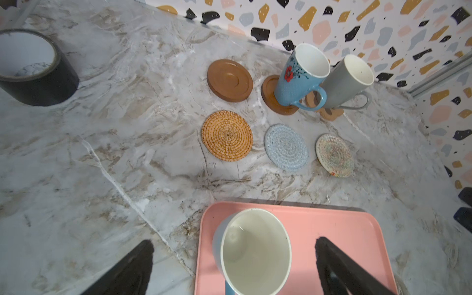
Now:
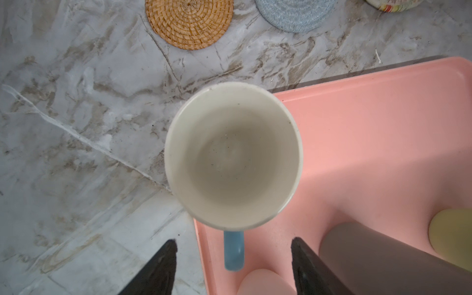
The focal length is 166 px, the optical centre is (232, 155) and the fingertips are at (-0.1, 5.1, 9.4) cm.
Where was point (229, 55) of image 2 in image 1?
[244, 170]
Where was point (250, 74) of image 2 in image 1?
[254, 186]
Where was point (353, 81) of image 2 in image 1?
[314, 210]
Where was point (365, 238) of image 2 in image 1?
out of view
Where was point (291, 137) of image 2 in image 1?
[286, 248]
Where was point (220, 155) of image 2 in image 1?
[227, 238]
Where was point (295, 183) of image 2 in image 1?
[282, 284]
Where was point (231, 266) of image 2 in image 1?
out of view
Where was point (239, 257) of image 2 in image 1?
out of view
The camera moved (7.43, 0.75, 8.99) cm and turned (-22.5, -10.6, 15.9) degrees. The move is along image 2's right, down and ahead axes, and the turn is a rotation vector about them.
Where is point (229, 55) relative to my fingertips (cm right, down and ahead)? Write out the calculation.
Same point in image 1: (244, 170)
Lens distortion: small
With the camera's turn undone = (244, 170) rotated by (22.5, 10.6, -15.9) degrees = (271, 94)
Disparity in x = 271 - 229 = 42 px
Pixels from centre = 271 - 232 = 39 px
Depth = (focal length × move right - pixels from centre × move ahead) / disparity = (166 × 7.43 - 39 × 8.99) / 42 = (1233.38 - 350.61) / 42 = 882.77 / 42 = 21.0 cm
Right of the camera ≈ -0.4 cm
Down from the camera ≈ -11.9 cm
From the fingertips = (right, down, depth) - fingertips = (-0.4, -11.9, 21.0) - (-0.1, 5.1, 9.4) = (-0.3, -17.0, 11.6) cm
Between the fingers? no
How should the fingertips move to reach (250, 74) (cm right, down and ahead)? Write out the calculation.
Same point in image 1: (254, 186)
Lens distortion: small
With the camera's turn undone = (254, 186) rotated by (22.5, 10.6, -15.9) degrees = (286, 108)
Disparity in x = 286 - 250 = 36 px
Pixels from centre = 286 - 232 = 54 px
Depth = (focal length × move right - pixels from centre × move ahead) / disparity = (166 × 7.43 - 54 × 8.99) / 36 = (1233.38 - 485.46) / 36 = 747.92 / 36 = 20.8 cm
Right of the camera ≈ 2.2 cm
Down from the camera ≈ -9.5 cm
From the fingertips = (right, down, depth) - fingertips = (2.2, -9.5, 20.8) - (-0.1, 5.1, 9.4) = (2.3, -14.6, 11.4) cm
Between the fingers? no
